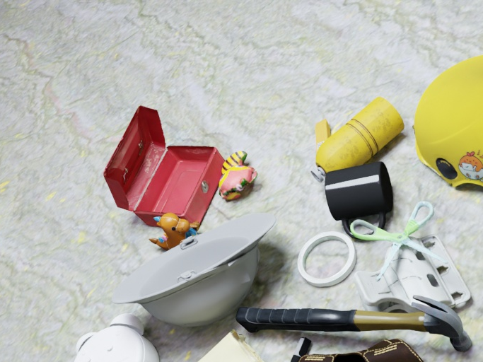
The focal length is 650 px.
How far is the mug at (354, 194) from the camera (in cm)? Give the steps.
Edge pixels: (366, 163), (380, 228)
Actual span: about 10.2 cm
Span in pixels = sqrt((380 - 366)^2 + (228 - 163)^2) = 66 px
Distance from the camera = focal length * actual span / span in pixels = 650 * 10.2 / 66 = 100.5 cm
